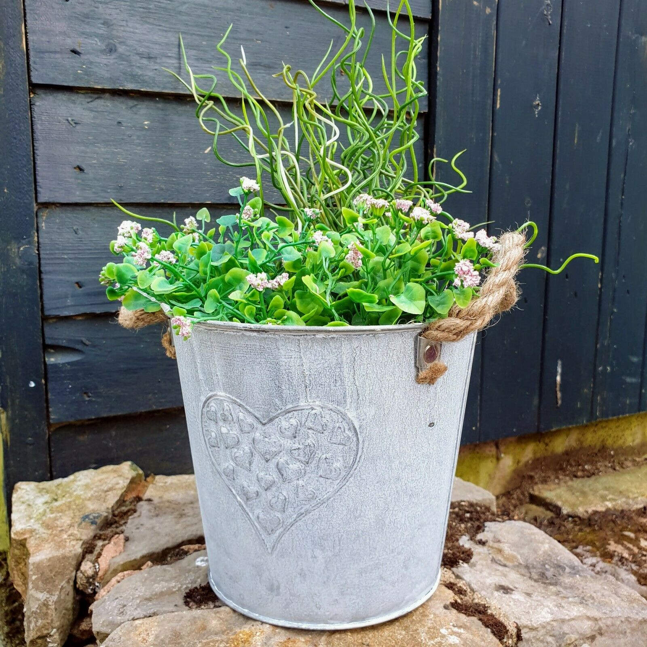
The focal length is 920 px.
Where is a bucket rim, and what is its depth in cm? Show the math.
Pixel: (308, 328)
Opposite edges: (193, 326), (426, 326)
Apparent span = 426 − 193 = 233 px
Actual span ≈ 16.7 cm
Depth = focal length × actual span ÷ apparent span = 920 × 16.7 ÷ 233 = 65.9 cm
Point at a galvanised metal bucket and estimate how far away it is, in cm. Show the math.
Pixel: (323, 467)
Opposite edges: (299, 327), (349, 627)
Apparent span = √((349 − 299)² + (627 − 327)²) = 304 px
Actual span ≈ 23.2 cm
Depth = focal length × actual span ÷ apparent span = 920 × 23.2 ÷ 304 = 70.2 cm
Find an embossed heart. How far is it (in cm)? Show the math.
Pixel: (279, 459)
Opposite edges: (204, 438), (349, 476)
Apparent span = √((349 − 204)² + (476 − 438)²) = 150 px
Actual span ≈ 11.3 cm
Depth = focal length × actual span ÷ apparent span = 920 × 11.3 ÷ 150 = 69.3 cm
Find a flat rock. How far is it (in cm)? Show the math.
Pixel: (149, 593)
Opposite edges: (92, 623), (208, 563)
Apparent span = √((208 − 92)² + (623 − 563)²) = 131 px
Actual span ≈ 11.3 cm
Depth = focal length × actual span ÷ apparent span = 920 × 11.3 ÷ 131 = 79.4 cm
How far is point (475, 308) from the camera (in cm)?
66.0
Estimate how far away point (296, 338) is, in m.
0.657
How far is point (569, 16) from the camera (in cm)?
118.9
